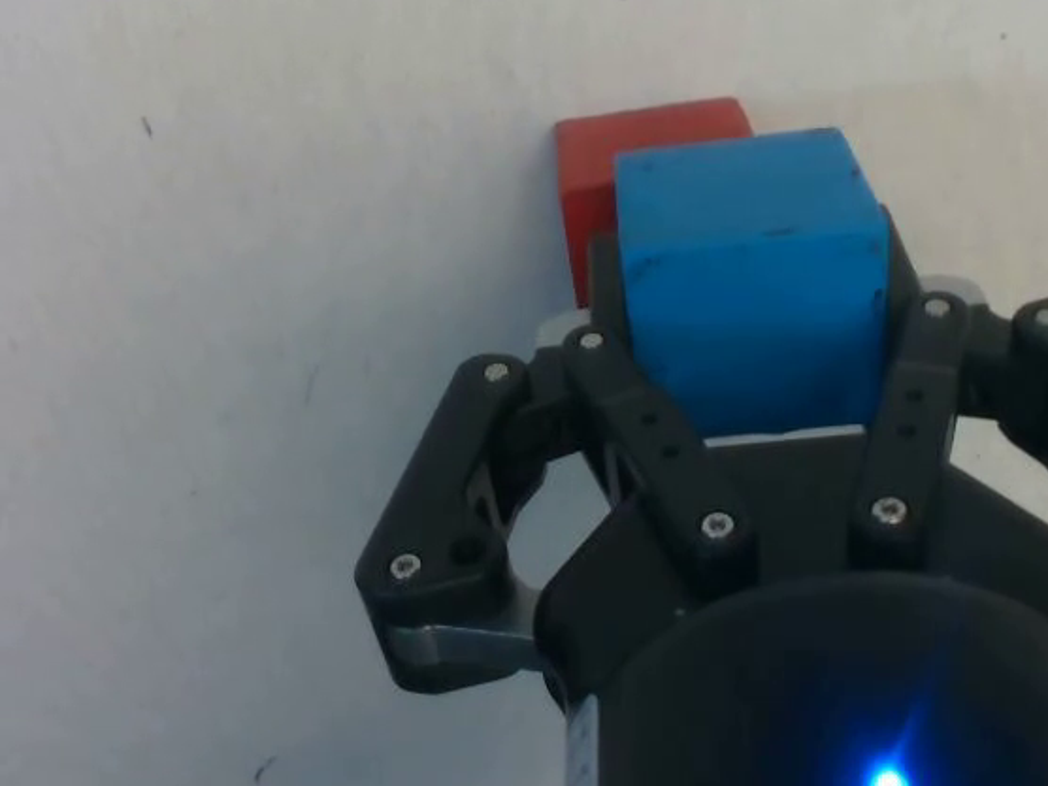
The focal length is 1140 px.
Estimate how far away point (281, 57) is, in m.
0.291
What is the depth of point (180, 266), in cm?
32.0
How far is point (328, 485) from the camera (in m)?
0.364
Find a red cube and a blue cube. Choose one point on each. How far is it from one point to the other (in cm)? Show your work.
Red cube: at (589, 140), depth ≈ 28.5 cm
Blue cube: at (751, 325), depth ≈ 19.6 cm
Gap across the image ≈ 6.1 cm
Depth gap = 28.5 - 19.6 = 8.9 cm
Straight-line distance = √(gap across the image² + depth gap²) = √(6.1² + 8.9²) = 10.8 cm
